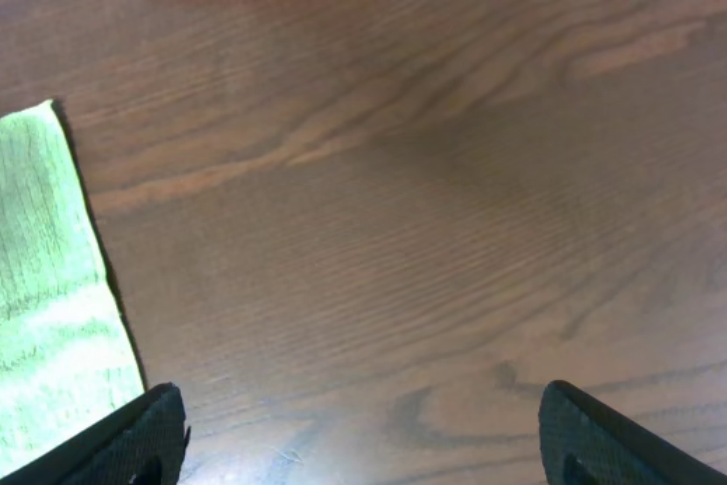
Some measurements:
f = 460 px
Is the cloth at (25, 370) left or right of the gripper, and by how much? No need to be exact. Tell me briefly. -> Probably 23 cm to the left.
what's the forward distance to the cloth from the fingertips along the gripper's axis
No need to be exact. Tell me briefly. -> Something like 18 cm.
